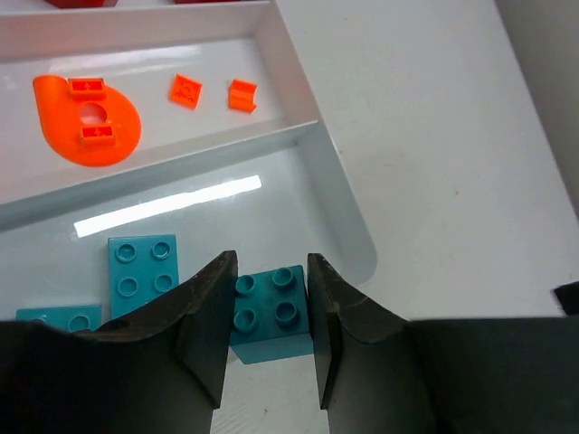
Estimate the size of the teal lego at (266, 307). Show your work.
Actual size ~ 3.4 cm
Endpoints: (261, 273), (274, 359)
Size in pixels = sqrt((274 - 261)**2 + (359 - 273)**2) = 87 px
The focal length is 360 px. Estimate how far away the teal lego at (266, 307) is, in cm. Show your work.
Depth = focal length * actual size / size in pixels = 360 * 3.4 / 87 = 14.1 cm
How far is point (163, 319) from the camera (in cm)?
7.9
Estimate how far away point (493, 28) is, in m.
0.388
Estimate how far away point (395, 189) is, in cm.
28.2
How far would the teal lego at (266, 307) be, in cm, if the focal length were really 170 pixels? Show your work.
Depth = focal length * actual size / size in pixels = 170 * 3.4 / 87 = 6.6 cm
